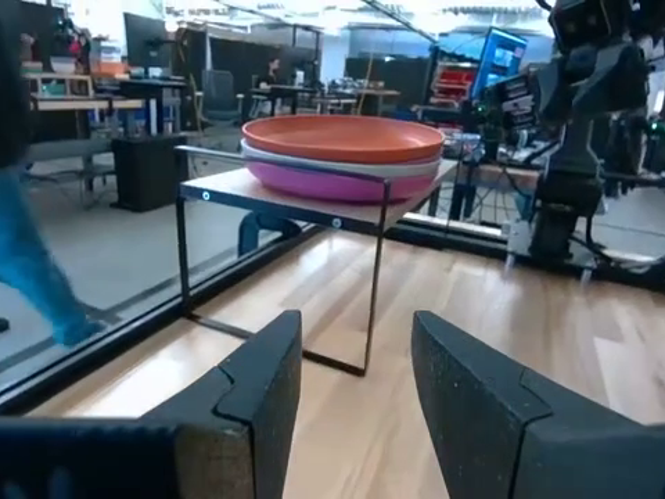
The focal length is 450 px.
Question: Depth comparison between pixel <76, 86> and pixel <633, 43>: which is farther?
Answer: pixel <76, 86>

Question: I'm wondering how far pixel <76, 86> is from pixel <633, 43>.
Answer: 390.0 centimeters

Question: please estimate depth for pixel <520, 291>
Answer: 61.8 centimeters

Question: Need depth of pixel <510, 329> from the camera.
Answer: 51.3 centimeters

